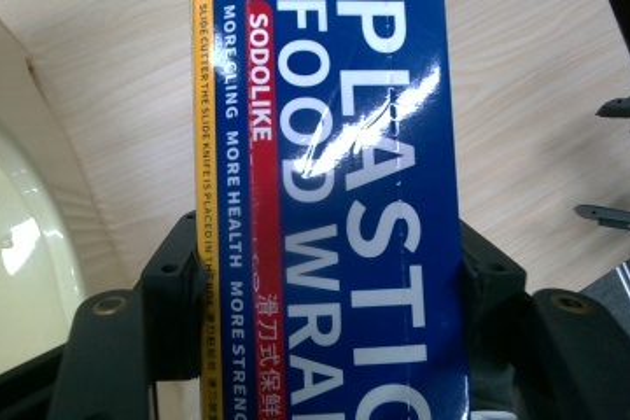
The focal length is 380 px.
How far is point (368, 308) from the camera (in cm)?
7.9
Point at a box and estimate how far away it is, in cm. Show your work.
Position in the image: (329, 235)
Opposite edges: (199, 212), (456, 205)
Size in the image = sqrt((456 - 199)**2 + (212 - 205)**2) = 257 px
True size ~ 5.5 cm
Depth = focal length * true size / size in the image = 380 * 5.5 / 257 = 8.1 cm
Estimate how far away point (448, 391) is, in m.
0.078
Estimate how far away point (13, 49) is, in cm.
24.7
